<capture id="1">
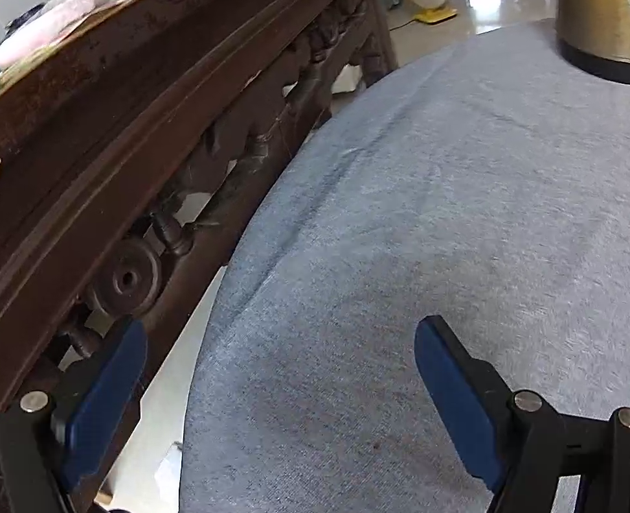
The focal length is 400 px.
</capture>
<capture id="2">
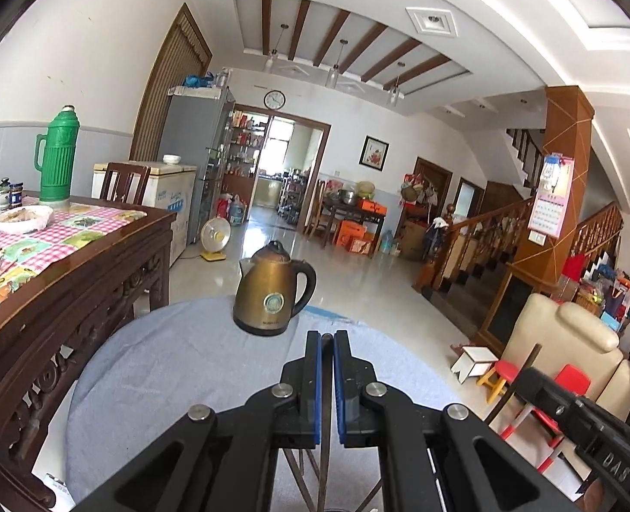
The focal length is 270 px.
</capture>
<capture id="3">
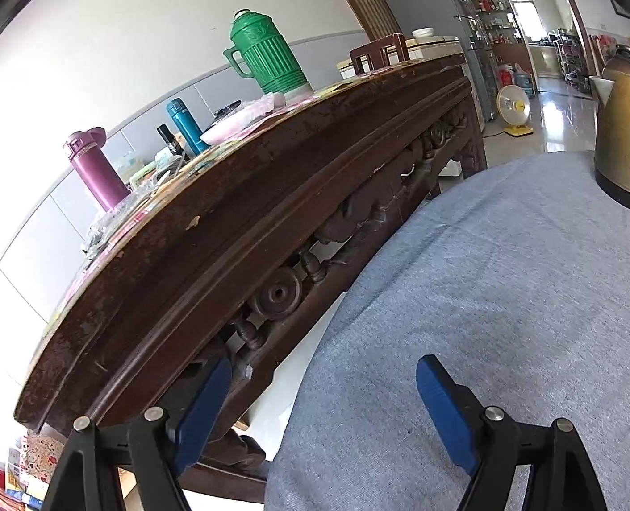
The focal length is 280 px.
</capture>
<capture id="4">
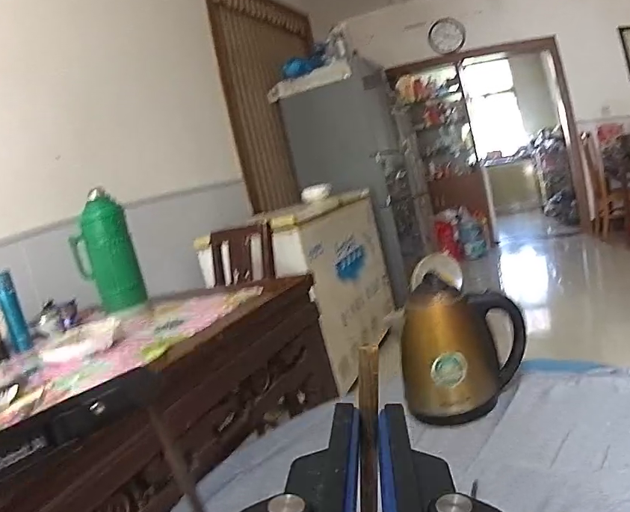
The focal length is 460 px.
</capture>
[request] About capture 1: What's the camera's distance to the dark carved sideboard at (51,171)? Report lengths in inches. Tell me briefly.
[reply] 7.0 inches.
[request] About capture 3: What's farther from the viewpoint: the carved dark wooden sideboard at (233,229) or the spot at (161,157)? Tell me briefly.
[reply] Looks like the spot at (161,157).
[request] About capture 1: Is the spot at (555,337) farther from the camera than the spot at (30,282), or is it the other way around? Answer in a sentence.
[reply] The spot at (555,337) is deeper.
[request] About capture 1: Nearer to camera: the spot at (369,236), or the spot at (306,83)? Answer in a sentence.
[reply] The spot at (369,236) is in front.
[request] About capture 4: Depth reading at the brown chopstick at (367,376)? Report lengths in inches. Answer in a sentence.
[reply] It's 5.3 inches away.
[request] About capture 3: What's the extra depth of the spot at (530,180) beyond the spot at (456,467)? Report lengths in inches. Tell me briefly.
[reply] About 7.7 inches.
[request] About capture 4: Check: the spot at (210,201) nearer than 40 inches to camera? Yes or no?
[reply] no
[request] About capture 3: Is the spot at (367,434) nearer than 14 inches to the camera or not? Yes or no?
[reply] yes
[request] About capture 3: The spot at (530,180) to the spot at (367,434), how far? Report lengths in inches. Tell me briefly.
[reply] 17.3 inches
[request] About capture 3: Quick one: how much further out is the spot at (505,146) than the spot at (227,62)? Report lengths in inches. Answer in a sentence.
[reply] That's about 20.8 inches.
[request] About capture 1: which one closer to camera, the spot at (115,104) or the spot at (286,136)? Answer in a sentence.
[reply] The spot at (115,104) is in front.
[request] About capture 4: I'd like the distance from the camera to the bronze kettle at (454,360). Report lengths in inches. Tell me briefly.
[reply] Around 25.8 inches.
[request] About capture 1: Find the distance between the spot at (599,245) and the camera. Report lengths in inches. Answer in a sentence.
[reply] That's 9.1 inches.
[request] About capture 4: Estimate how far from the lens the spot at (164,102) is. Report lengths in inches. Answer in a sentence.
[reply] The depth is 87.1 inches.
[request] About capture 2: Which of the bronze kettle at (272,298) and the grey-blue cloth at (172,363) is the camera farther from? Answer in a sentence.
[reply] That's the bronze kettle.
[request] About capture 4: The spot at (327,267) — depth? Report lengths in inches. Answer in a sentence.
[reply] That's 83.2 inches.
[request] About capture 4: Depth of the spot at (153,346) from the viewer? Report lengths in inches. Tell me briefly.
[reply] Approximately 31.3 inches.
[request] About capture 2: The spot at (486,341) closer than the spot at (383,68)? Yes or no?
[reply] yes
